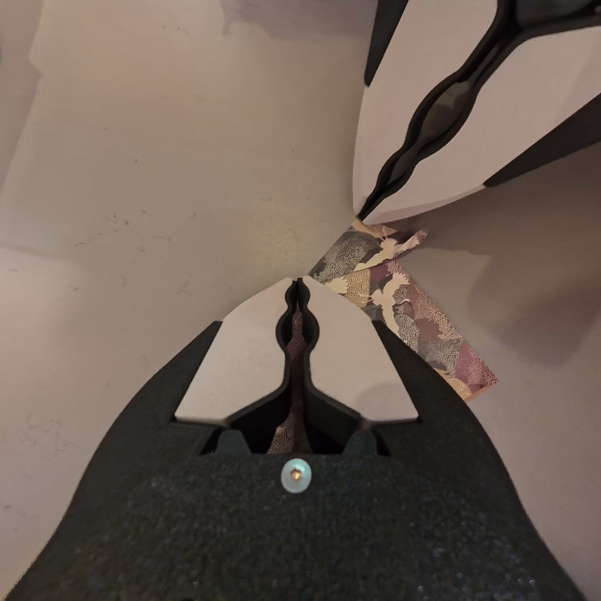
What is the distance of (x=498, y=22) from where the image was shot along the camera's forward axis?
7.1cm

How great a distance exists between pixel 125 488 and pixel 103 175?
20.6 centimetres

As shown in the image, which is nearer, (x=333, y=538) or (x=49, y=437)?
(x=333, y=538)

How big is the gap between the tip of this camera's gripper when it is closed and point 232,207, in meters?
0.066

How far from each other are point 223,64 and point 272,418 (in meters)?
0.221

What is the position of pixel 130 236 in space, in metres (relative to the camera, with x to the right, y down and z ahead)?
(-0.114, -0.043, 0.168)

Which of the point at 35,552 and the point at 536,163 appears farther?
the point at 35,552

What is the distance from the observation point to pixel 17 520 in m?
0.159

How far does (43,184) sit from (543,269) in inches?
12.70

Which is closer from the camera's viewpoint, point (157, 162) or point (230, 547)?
point (230, 547)

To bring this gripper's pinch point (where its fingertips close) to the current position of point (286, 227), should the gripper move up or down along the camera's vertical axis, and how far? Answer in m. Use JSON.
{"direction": "up", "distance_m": 0.034}

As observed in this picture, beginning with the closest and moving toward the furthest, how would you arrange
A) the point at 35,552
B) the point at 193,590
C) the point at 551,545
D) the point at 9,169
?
the point at 193,590 → the point at 551,545 → the point at 35,552 → the point at 9,169

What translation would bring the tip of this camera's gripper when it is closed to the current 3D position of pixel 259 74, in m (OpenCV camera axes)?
(-0.025, -0.138, 0.022)

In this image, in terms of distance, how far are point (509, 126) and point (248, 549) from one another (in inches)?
5.09

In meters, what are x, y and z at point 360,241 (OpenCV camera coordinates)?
(0.034, -0.034, 0.143)

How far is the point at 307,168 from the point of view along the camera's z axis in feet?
0.502

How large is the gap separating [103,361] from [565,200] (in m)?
0.277

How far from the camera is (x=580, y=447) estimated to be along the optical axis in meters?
0.116

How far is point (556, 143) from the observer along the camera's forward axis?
0.256 feet

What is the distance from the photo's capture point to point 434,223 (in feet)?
0.450

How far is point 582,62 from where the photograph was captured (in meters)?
0.067

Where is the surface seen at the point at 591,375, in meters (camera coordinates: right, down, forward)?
(0.136, 0.035, 0.118)

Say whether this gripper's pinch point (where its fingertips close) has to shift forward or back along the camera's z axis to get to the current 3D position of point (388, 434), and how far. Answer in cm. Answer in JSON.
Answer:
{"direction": "back", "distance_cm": 8.3}

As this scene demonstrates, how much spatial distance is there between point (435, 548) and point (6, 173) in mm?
318

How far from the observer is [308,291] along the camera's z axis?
0.113 metres

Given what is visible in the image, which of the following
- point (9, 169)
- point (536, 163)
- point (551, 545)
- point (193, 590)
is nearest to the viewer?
point (193, 590)

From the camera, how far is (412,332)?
13.3 cm
